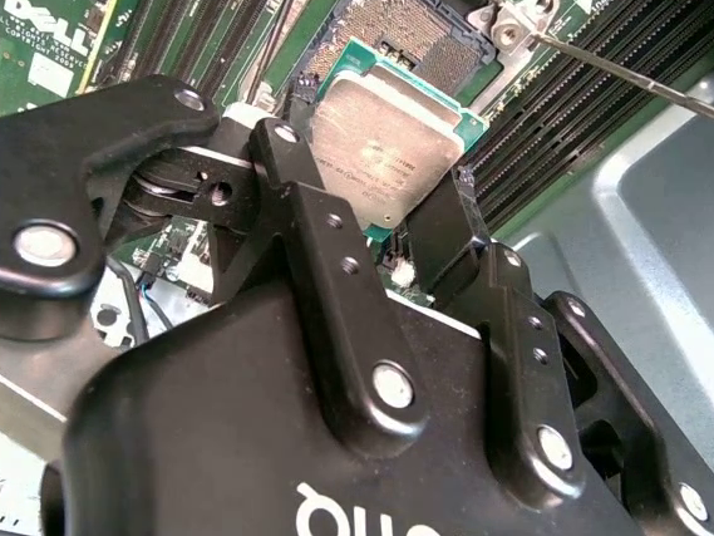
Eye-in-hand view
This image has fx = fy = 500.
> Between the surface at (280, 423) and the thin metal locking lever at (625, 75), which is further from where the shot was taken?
thin metal locking lever at (625, 75)
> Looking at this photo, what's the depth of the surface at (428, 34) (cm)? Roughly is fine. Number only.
16
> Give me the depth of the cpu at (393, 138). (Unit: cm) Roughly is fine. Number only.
14
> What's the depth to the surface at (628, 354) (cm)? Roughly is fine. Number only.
16
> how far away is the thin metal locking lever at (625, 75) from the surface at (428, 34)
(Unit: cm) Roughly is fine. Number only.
6
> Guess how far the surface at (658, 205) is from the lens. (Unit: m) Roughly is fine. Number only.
0.17
